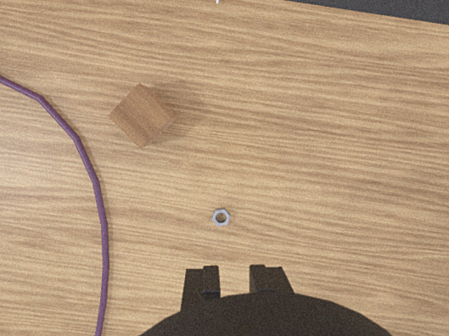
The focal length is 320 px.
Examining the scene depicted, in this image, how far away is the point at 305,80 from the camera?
243mm

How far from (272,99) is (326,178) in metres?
0.075

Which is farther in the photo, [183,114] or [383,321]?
[383,321]

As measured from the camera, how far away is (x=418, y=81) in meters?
0.244

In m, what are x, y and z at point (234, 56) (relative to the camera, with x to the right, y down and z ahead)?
(0.007, -0.082, 0.240)

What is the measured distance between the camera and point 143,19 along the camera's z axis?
23.5 cm

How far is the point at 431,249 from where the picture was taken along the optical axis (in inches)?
10.40

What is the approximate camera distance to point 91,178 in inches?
9.73

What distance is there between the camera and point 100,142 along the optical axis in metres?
0.249

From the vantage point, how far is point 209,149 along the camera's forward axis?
250 millimetres

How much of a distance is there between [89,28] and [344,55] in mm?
188

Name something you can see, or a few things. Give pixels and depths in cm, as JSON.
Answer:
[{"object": "block", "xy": [142, 115], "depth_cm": 21.6}, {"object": "nut", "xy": [218, 221], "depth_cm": 25.4}]

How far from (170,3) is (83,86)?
0.089 metres

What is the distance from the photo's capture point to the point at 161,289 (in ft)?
0.879

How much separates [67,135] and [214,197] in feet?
0.408

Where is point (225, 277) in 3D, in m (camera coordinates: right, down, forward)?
(0.001, 0.092, 0.267)
